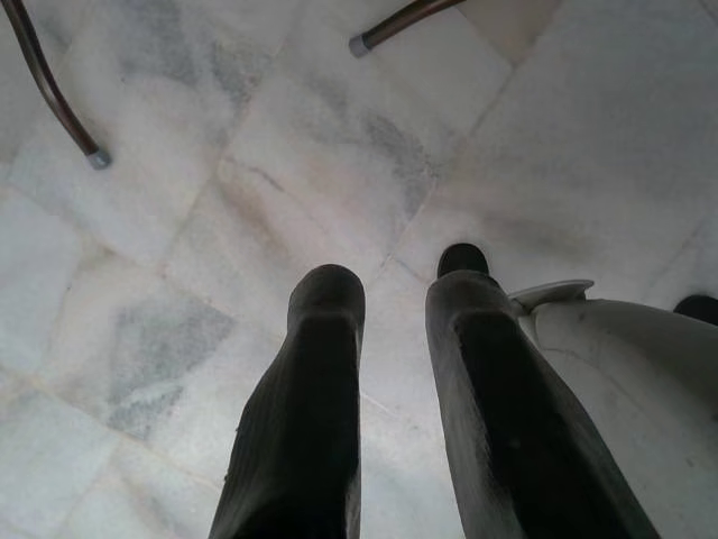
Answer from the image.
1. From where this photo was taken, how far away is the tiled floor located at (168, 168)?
That's 614 millimeters.
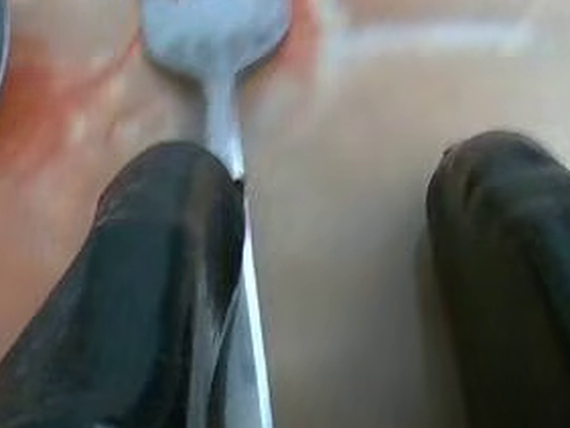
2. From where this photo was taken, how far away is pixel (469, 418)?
That's 87 millimeters.
